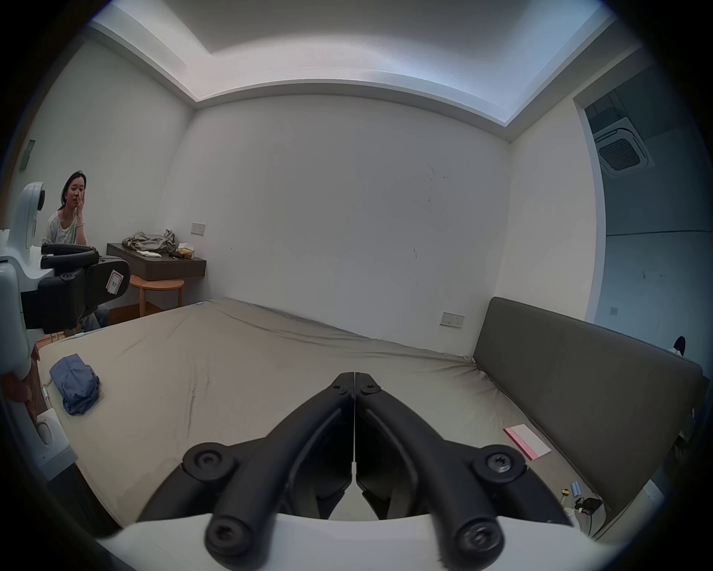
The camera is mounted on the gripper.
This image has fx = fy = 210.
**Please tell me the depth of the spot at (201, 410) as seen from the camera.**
0.43 meters

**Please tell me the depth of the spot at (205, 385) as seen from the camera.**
0.54 meters

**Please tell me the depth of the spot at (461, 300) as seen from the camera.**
1.40 meters

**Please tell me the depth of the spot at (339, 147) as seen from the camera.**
1.35 meters

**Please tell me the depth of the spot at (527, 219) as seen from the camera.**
1.08 meters

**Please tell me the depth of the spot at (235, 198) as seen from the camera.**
1.44 meters

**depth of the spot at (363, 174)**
1.36 meters

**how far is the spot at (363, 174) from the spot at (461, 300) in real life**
1.14 meters

